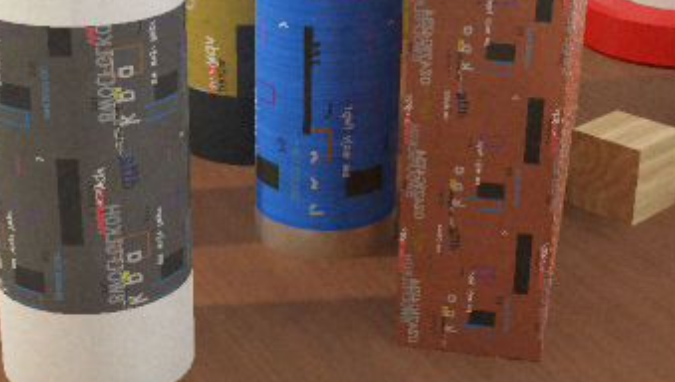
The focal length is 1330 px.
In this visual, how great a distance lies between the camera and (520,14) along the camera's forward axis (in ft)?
1.599

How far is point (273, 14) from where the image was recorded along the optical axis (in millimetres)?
588

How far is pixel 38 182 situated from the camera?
1.547 ft

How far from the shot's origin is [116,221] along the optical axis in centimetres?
48.0

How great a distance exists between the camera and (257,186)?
0.635 meters

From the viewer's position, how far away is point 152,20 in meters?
0.460

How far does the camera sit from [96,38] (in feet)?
1.478

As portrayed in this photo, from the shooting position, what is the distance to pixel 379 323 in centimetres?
57.1
